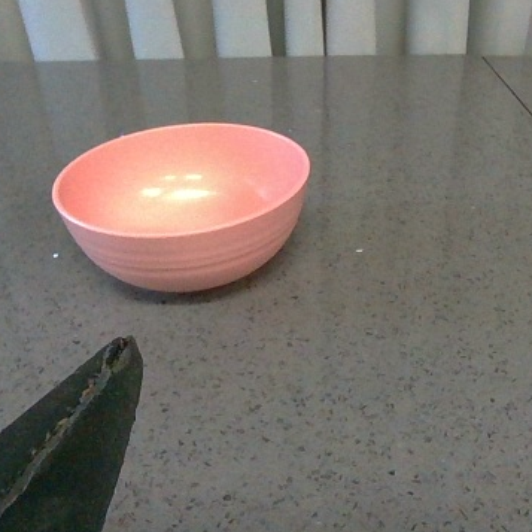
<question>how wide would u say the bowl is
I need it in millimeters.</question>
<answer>The bowl: about 119 millimetres.</answer>
